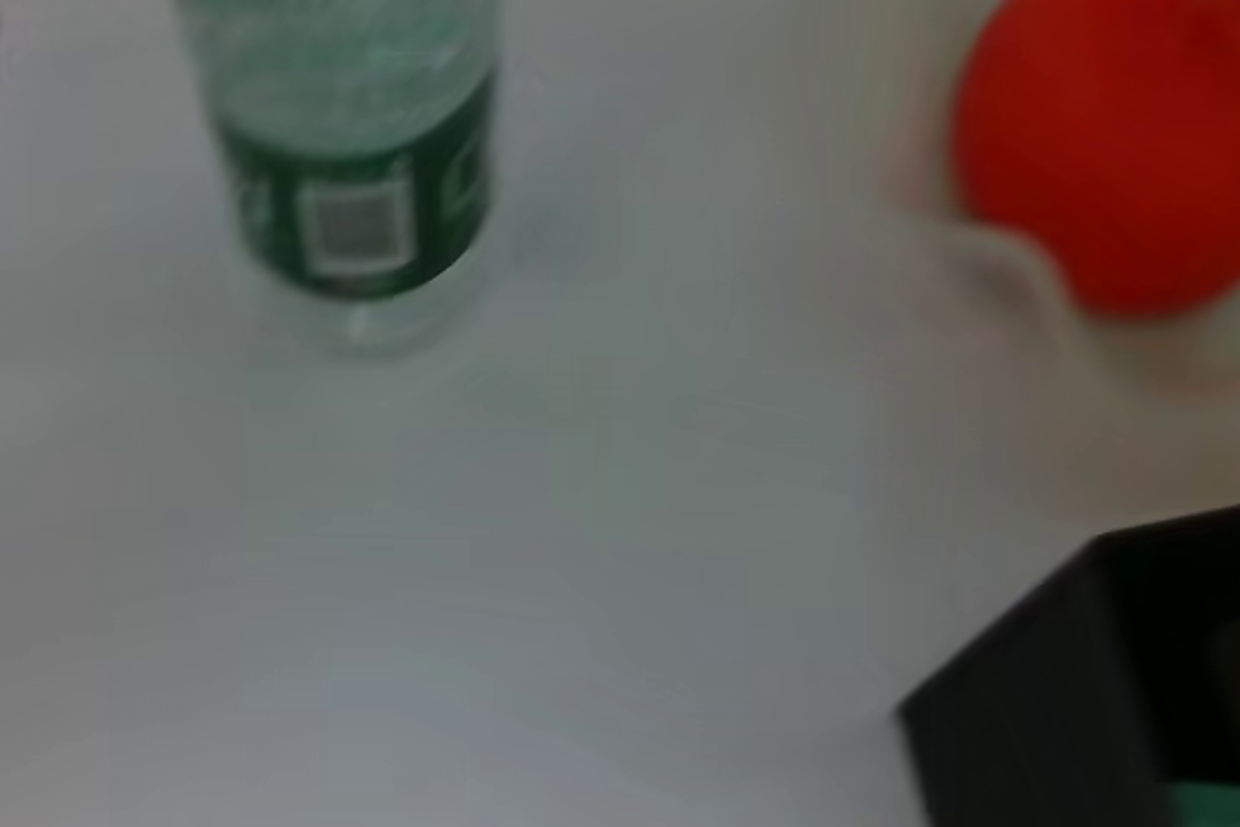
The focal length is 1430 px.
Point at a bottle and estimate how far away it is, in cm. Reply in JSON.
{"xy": [343, 17], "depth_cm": 24.3}
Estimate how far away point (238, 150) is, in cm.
27.2
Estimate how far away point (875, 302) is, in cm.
35.9
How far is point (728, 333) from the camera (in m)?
0.35
